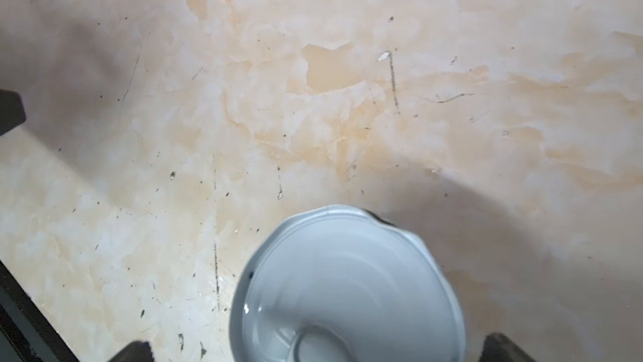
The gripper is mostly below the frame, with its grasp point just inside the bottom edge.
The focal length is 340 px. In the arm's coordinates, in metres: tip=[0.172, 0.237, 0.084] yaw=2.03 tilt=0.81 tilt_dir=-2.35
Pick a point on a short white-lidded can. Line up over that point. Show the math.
Short white-lidded can: at (348, 319)
Going straight down, the gripper lands at: (326, 344)
Gap right in the picture ≈ 0.008 m
Gap up in the picture ≈ 0.007 m
Picture right, in the arm's axes = (cos(yaw), sin(yaw)) = (cos(2.03), sin(2.03)) = (-0.443, 0.896)
Picture up, in the arm's axes = (-sin(yaw), cos(yaw)) = (-0.896, -0.443)
Move = gap right * picture right + gap up * picture up = 0.008 * (-0.443, 0.896) + 0.007 * (-0.896, -0.443) = (-0.010, 0.004) m
Goal = tip + move = (0.172, 0.237) + (-0.010, 0.004) = (0.162, 0.241) m
Distance to move = sqrt((-0.010)^2 + 0.004^2) = 0.011 m
Lined up before moving (within 0.02 m)? 0.011 < 0.02, so yes
